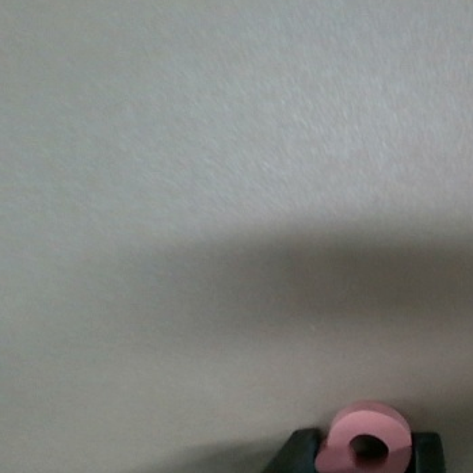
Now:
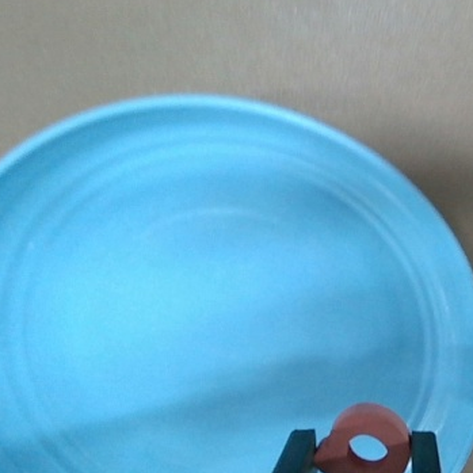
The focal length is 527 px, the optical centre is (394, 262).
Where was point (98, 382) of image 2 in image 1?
out of view
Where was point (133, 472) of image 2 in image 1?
out of view
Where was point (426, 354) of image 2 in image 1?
out of view
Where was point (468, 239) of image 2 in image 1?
out of view
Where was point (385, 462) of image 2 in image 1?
moved
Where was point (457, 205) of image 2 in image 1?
out of view
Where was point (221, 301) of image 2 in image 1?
out of view
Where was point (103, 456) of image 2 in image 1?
out of view
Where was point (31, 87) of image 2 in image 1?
out of view
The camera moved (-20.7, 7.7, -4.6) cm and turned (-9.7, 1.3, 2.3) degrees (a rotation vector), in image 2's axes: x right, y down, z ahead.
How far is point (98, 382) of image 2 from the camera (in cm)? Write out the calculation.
Match in image 1: out of view, so can't triangulate
Estimated depth ≈ 20.5 cm
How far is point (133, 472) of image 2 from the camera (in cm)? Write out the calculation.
Match in image 1: out of view, so can't triangulate
Estimated depth ≈ 21.5 cm
